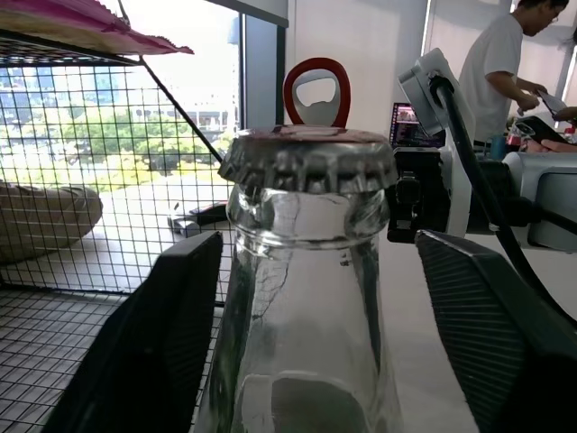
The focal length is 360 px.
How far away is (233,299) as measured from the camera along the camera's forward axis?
0.093 m

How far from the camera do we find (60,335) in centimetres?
27.6

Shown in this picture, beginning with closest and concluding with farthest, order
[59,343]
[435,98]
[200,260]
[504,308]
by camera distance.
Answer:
[504,308]
[200,260]
[435,98]
[59,343]

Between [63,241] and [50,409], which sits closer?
[50,409]

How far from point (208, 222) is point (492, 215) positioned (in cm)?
42.2

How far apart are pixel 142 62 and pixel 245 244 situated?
226 millimetres

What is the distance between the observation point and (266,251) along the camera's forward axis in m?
0.088

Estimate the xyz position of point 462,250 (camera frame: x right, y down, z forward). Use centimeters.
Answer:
(3.8, 0.7, 7.8)

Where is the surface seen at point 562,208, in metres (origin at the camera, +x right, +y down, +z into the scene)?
(0.146, -0.004, 0.190)

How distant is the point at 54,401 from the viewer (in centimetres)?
21.6

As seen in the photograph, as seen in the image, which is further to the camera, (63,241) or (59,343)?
(63,241)

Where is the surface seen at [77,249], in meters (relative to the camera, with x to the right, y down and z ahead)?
(-0.255, 0.040, 0.426)

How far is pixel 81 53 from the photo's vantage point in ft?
0.718

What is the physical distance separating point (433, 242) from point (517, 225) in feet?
0.468

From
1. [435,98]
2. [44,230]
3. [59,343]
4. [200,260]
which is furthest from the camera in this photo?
[44,230]

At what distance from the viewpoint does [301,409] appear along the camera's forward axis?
0.308 ft

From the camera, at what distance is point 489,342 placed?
0.067 metres

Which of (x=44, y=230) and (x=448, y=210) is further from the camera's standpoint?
(x=44, y=230)

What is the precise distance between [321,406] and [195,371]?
36 mm

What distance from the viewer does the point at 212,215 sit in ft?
1.728

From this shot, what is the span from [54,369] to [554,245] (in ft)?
1.058

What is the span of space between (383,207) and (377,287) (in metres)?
0.024

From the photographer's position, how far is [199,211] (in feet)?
1.698
